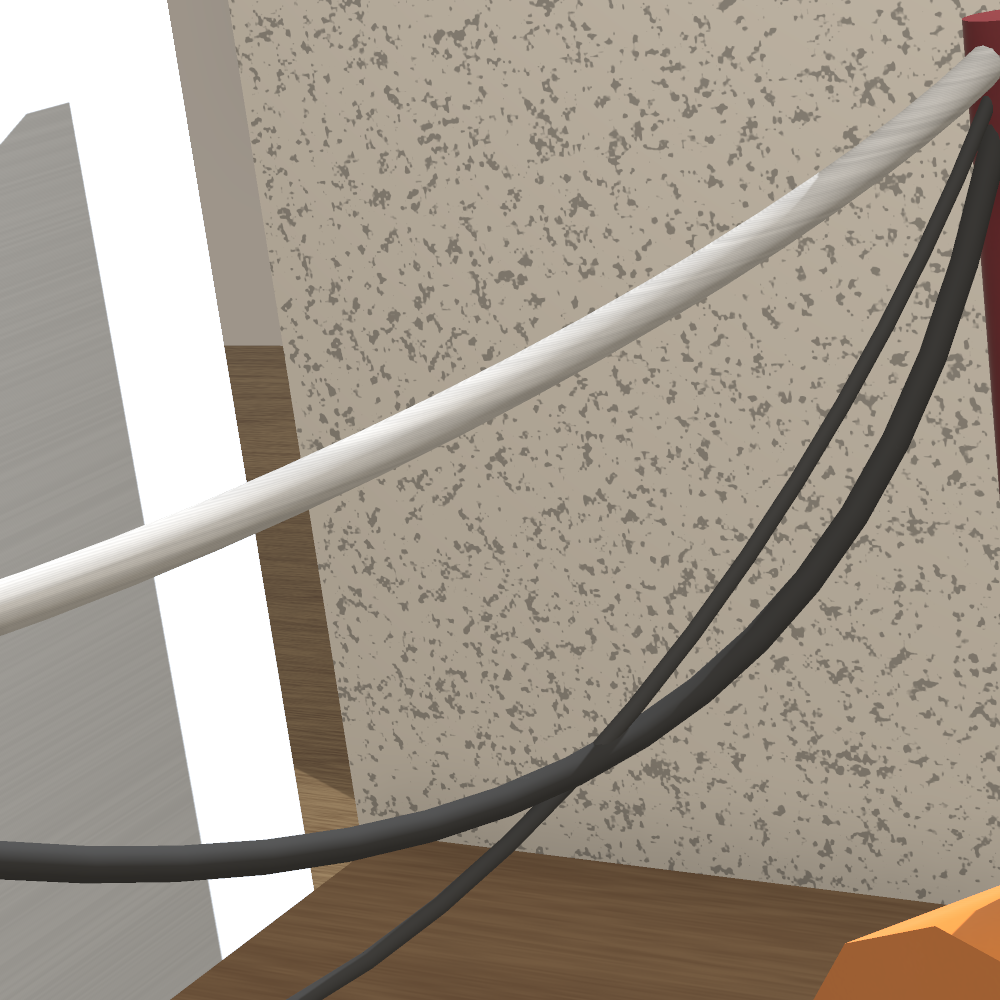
(1) What's the z-distance of point (x=458, y=830) from the camera (mm)?
Solution: 450 mm
(2) At what distance from the camera does point (x=749, y=254) appear (mm)?
Solution: 476 mm
(3) What distance is there between point (x=817, y=217) and point (x=975, y=25) (mm)?
Solution: 64 mm
(4) What's the camera depth reading for point (x=201, y=888) (mm)?
Solution: 896 mm
(5) Please compute the straight-line distance between point (x=749, y=254) and point (x=458, y=830). (Unit: mm)
Solution: 122 mm
